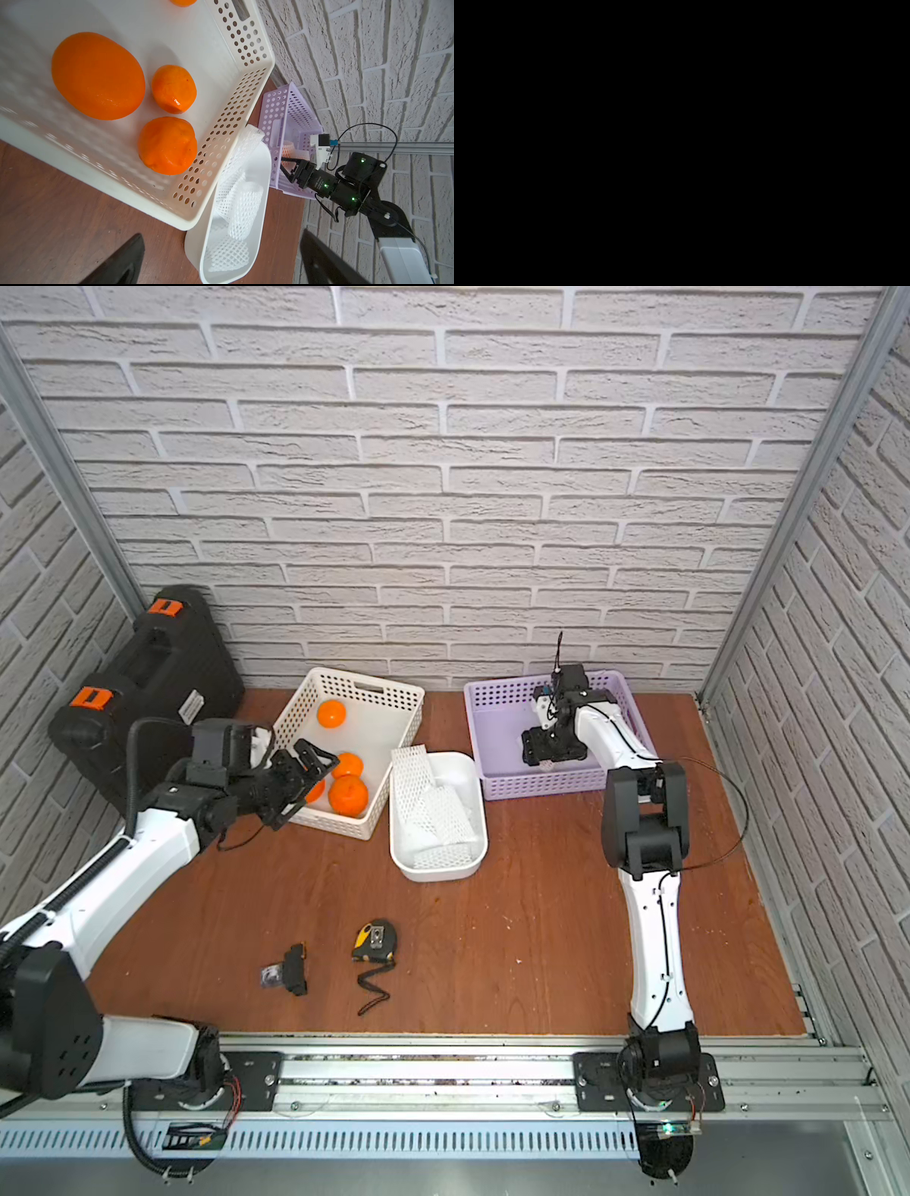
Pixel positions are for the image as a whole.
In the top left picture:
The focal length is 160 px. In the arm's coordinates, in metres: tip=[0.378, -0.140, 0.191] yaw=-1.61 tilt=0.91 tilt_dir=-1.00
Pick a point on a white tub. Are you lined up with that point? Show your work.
White tub: at (194, 247)
Going straight down, the gripper lands at: (154, 200)
Error right in the picture ≈ 0.078 m
Error up in the picture ≈ -0.095 m
Picture right, in the arm's axes = (cos(yaw), sin(yaw)) = (cos(-1.61), sin(-1.61)) = (-0.039, -0.999)
Picture up, in the arm's axes = (-sin(yaw), cos(yaw)) = (0.999, -0.039)
Move = error right × picture right + error up × picture up = 0.078 × (-0.039, -0.999) + (-0.095) × (0.999, -0.039) = (-0.098, -0.074) m
Goal = tip + move = (0.378, -0.140) + (-0.098, -0.074) = (0.280, -0.214) m
Length of the move = √((-0.098)² + (-0.074)²) = 0.123 m
Lined up (within 0.02 m)? 0.123 ≥ 0.02, so no
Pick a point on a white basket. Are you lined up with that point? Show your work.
White basket: at (235, 99)
Going straight down, the gripper lands at: (154, 200)
Error right in the picture ≈ 0.174 m
Error up in the picture ≈ 0.138 m
Picture right, in the arm's axes = (cos(yaw), sin(yaw)) = (cos(-1.61), sin(-1.61)) = (-0.039, -0.999)
Picture up, in the arm's axes = (-sin(yaw), cos(yaw)) = (0.999, -0.039)
Move = error right × picture right + error up × picture up = 0.174 × (-0.039, -0.999) + 0.138 × (0.999, -0.039) = (0.131, -0.179) m
Goal = tip + move = (0.378, -0.140) + (0.131, -0.179) = (0.509, -0.319) m
Length of the move = √(0.131² + (-0.179)²) = 0.222 m
Lined up (within 0.02 m)? 0.222 ≥ 0.02, so no
